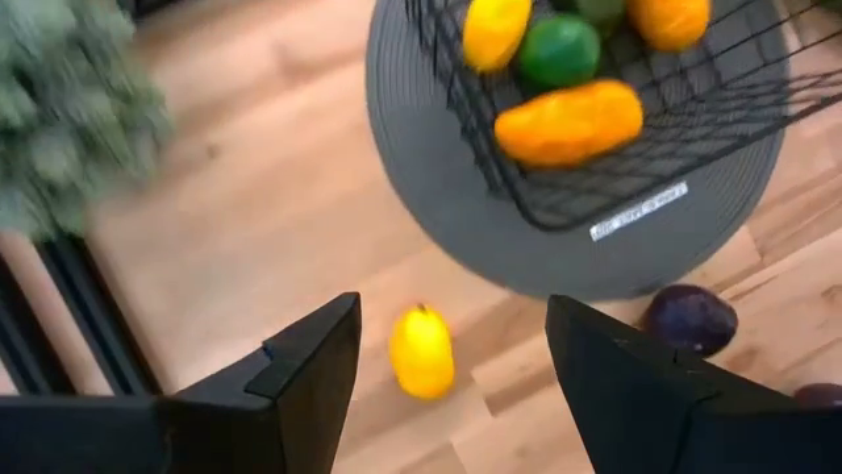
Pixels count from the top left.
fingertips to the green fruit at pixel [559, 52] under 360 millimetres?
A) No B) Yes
B
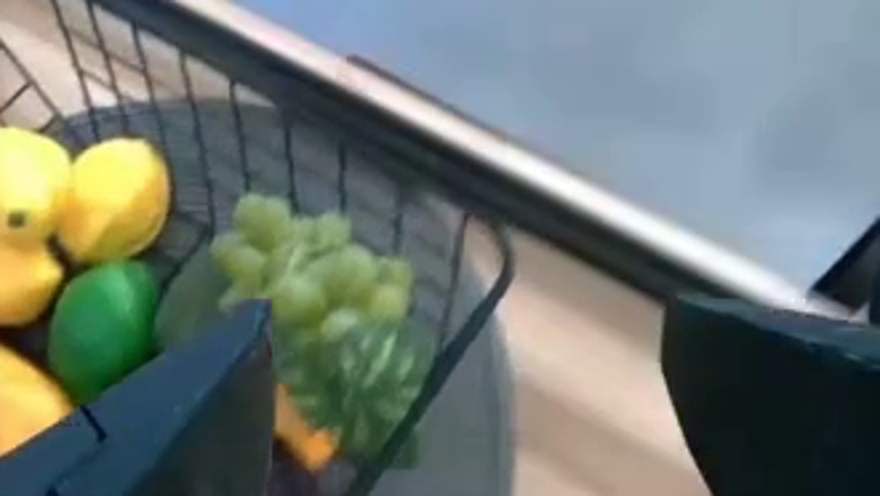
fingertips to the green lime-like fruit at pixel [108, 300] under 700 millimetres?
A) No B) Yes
B
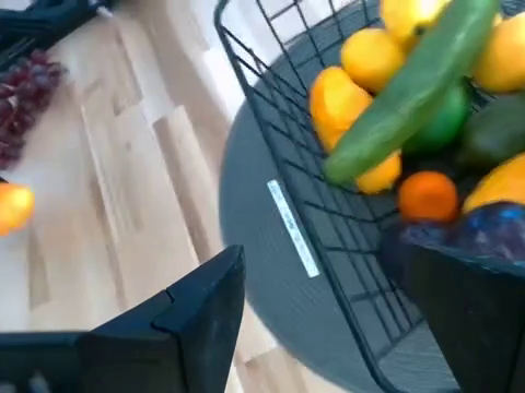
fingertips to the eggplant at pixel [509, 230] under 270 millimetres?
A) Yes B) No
A
